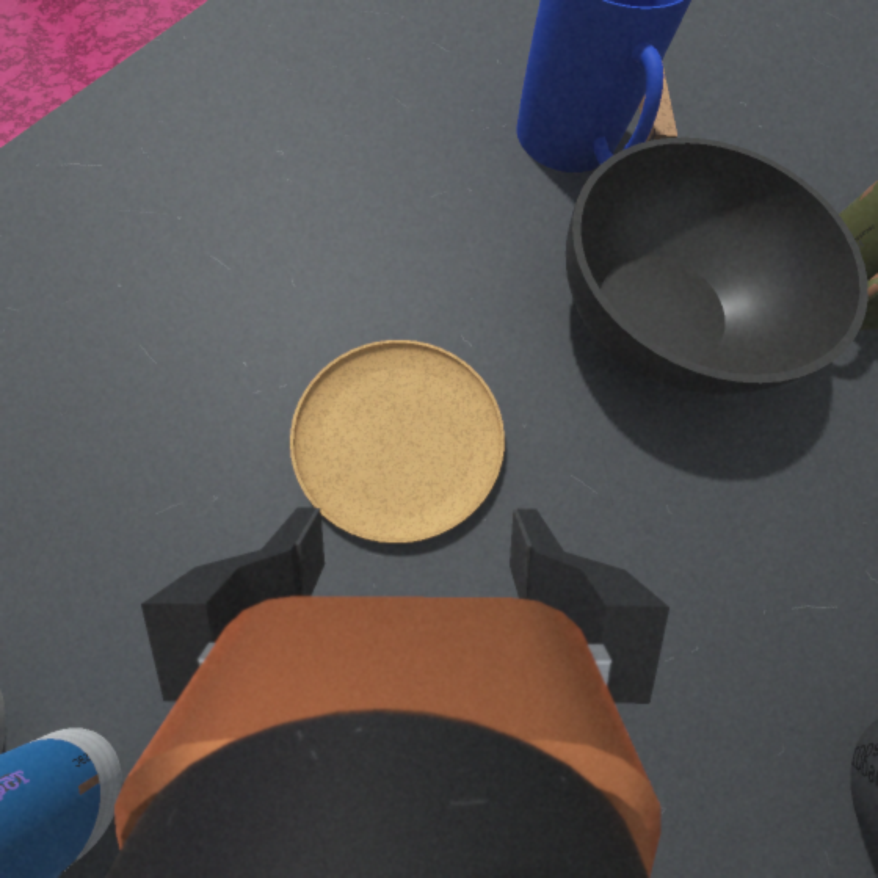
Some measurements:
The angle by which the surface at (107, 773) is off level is 90 deg.
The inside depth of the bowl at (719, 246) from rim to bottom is 6.1 centimeters.
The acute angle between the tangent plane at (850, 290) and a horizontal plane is 86 deg.
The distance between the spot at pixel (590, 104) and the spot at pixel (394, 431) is 26.9 centimeters.
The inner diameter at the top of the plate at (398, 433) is 12.7 centimeters.
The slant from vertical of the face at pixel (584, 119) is 2 deg.
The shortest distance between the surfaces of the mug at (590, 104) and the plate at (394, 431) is 18.6 centimeters.
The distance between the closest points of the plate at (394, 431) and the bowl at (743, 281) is 7.2 centimeters.
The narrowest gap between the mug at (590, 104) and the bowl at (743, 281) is 0.5 centimeters.
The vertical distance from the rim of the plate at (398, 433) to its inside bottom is 0.9 centimeters.
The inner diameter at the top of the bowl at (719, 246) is 16.8 centimeters.
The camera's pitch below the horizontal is 72 deg.
